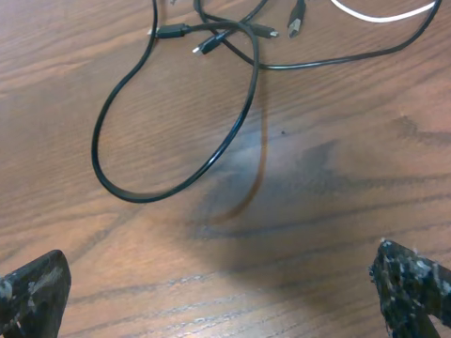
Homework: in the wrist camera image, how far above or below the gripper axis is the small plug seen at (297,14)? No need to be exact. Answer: Up: 3 in
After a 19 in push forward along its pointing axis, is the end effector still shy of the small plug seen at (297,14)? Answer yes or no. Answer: No
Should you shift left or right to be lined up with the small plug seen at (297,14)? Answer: Right
